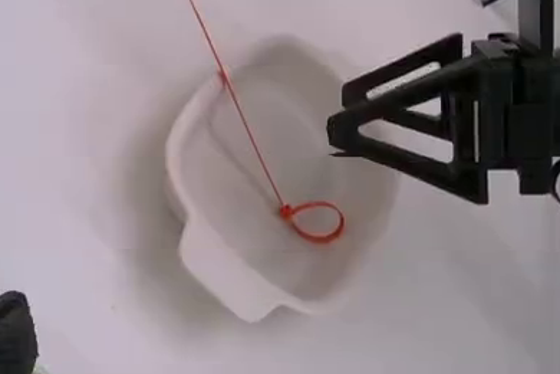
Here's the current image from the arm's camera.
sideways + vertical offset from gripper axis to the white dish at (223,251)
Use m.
Left: 0.041m; down: 0.111m.
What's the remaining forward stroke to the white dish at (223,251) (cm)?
15.2cm.
